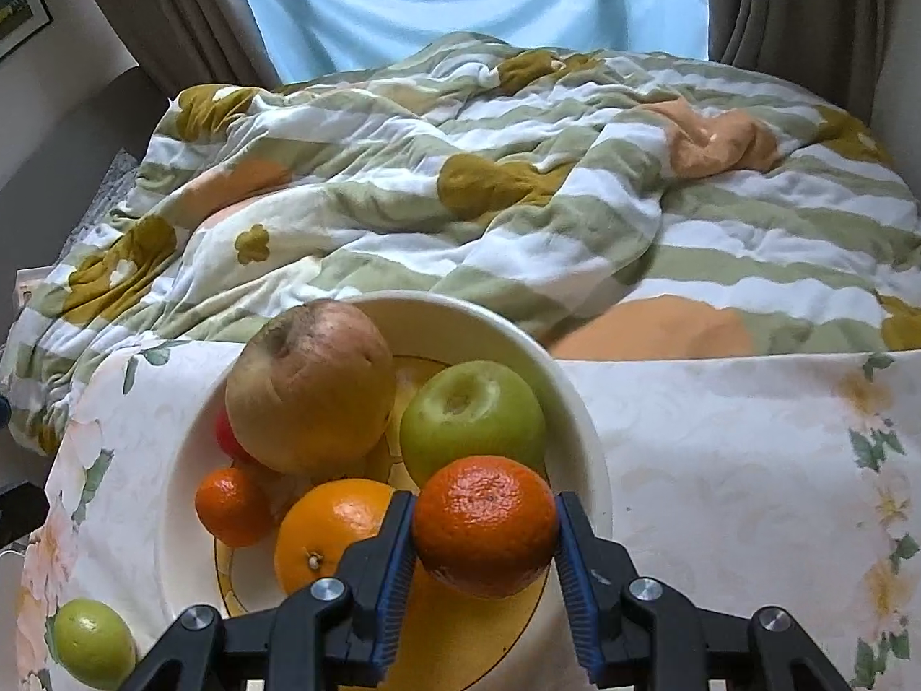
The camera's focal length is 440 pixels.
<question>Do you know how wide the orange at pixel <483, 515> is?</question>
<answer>My estimate is 0.034 metres.</answer>
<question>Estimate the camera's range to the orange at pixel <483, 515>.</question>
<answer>Approximately 0.098 metres.</answer>
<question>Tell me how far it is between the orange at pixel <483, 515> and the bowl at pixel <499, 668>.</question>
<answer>It's about 0.077 metres.</answer>
